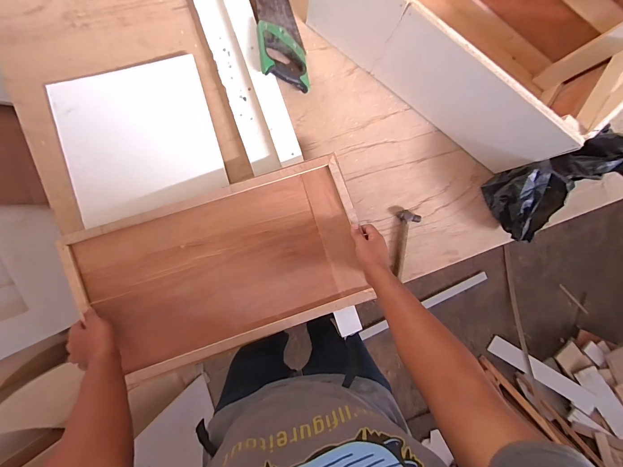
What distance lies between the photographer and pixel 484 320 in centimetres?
147.0

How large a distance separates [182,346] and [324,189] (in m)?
0.442

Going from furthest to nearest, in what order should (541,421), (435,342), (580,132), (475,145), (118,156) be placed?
(541,421), (475,145), (118,156), (580,132), (435,342)

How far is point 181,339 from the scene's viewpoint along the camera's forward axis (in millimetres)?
613

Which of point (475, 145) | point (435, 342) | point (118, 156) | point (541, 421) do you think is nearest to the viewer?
point (435, 342)

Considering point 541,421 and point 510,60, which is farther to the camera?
point 541,421

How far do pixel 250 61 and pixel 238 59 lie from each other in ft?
0.101

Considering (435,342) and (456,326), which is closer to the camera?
(435,342)

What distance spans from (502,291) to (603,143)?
39.08 inches

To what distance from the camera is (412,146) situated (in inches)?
29.65

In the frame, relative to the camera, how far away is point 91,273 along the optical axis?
2.057ft

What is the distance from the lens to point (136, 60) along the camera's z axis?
68.4 centimetres

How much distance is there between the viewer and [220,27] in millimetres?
686

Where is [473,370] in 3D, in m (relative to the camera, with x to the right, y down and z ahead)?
(0.222, 0.189, 0.418)

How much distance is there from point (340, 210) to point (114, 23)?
655 mm

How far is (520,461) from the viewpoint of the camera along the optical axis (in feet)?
0.924

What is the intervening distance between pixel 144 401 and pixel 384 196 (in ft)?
3.598

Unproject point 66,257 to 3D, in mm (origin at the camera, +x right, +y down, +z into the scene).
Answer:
(-506, 50, 629)

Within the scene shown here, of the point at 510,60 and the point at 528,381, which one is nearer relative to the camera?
the point at 510,60

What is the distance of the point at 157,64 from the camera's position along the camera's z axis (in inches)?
26.99

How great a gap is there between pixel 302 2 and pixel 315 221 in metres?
0.527

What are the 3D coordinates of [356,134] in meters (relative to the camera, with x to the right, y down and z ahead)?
(0.111, -0.243, 0.748)

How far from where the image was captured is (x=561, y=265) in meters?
1.486
